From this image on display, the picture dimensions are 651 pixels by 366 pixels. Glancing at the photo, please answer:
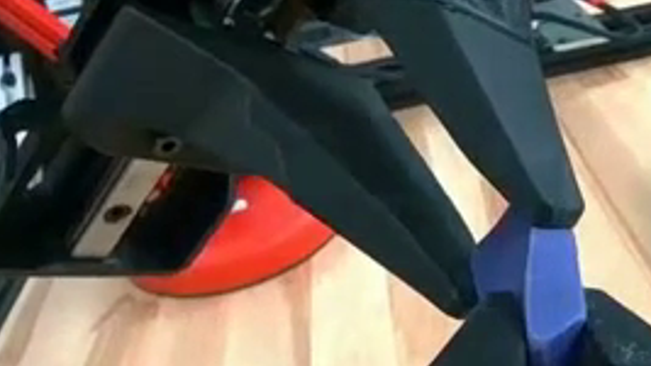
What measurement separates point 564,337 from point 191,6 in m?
0.100

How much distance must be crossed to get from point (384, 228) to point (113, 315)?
40.1cm

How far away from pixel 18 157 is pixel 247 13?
0.054 metres

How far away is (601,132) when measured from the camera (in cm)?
54.2

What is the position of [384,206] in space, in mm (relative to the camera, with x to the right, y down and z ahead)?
(10, 4, 127)

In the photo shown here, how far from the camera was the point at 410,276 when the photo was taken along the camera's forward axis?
0.123 meters

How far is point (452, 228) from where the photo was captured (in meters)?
0.126

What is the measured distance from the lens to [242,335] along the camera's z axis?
449mm

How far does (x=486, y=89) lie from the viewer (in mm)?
114

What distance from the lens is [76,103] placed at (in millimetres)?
154

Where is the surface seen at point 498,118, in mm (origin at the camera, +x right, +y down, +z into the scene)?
(25, -9, 113)

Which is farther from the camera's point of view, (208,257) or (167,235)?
(208,257)

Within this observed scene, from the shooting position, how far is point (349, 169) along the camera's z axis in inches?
5.16

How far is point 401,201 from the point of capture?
0.128m

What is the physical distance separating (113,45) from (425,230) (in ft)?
0.213

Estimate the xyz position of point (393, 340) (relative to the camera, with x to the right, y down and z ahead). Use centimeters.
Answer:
(3.6, 8.1, 41.1)

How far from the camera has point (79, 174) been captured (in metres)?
0.181

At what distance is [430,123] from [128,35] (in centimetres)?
48.7

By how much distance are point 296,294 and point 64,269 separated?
0.287m
